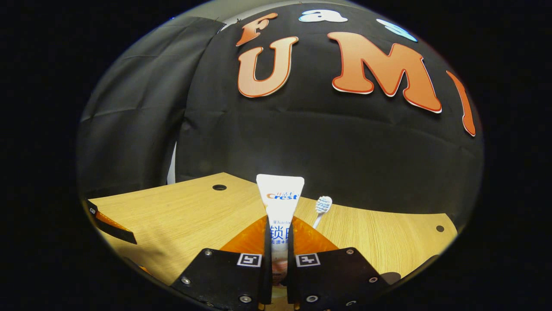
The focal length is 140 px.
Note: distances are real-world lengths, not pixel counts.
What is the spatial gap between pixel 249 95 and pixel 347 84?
383 mm

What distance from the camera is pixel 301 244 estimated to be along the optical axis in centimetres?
8.5

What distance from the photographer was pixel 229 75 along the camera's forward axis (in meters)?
0.55

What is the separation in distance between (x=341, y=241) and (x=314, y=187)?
9.41 inches

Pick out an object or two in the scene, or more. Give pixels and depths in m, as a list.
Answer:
- tube [279, 201]: 0.140 m

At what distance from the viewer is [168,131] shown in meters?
0.60

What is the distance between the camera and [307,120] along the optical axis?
407mm

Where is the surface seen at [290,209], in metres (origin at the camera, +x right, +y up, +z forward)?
(0.014, -0.059, 0.134)

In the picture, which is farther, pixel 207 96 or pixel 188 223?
pixel 207 96

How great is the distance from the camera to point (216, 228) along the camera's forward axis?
0.25m

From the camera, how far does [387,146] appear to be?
11.40 inches

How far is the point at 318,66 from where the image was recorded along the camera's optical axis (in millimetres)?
334

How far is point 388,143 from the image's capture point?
28.6 cm

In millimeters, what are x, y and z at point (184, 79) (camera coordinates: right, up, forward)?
(-556, 543, 554)

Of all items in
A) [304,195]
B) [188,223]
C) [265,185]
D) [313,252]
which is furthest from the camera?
[304,195]

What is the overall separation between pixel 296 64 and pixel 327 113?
236mm

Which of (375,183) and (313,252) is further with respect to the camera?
(375,183)

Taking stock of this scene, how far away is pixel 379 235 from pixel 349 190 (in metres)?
0.20
